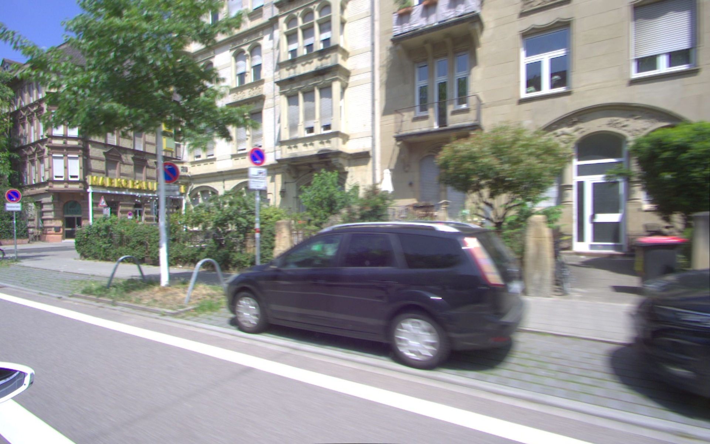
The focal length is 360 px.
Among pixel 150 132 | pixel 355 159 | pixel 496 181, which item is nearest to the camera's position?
pixel 150 132

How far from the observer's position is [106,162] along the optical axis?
35479 millimetres

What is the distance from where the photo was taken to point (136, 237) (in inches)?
571

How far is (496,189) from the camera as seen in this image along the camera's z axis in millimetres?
8244

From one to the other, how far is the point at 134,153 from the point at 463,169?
132 feet

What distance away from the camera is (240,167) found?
20082 millimetres

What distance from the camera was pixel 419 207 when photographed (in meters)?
12.4

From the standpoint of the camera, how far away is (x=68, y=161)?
3267cm

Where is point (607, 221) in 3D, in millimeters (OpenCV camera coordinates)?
(8125, -239, 11696)

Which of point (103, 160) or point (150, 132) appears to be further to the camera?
point (103, 160)

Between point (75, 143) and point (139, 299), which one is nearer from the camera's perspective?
point (139, 299)

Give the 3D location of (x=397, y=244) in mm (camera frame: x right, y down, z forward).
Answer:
(492, 176, 4236)

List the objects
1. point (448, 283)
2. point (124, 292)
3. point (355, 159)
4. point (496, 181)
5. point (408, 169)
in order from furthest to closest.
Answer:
point (355, 159), point (408, 169), point (496, 181), point (124, 292), point (448, 283)

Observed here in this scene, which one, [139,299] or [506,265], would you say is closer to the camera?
[506,265]

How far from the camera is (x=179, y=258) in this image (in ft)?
44.1

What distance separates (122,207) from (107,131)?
36.0 metres

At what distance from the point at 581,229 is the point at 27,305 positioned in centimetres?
1510

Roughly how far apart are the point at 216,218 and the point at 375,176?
6.79 m

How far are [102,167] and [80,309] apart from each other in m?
34.8

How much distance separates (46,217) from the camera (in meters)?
34.2

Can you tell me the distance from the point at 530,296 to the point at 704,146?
4549 millimetres

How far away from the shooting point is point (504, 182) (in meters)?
9.50

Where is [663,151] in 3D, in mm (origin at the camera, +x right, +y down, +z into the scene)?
(6752, -1627, 7943)
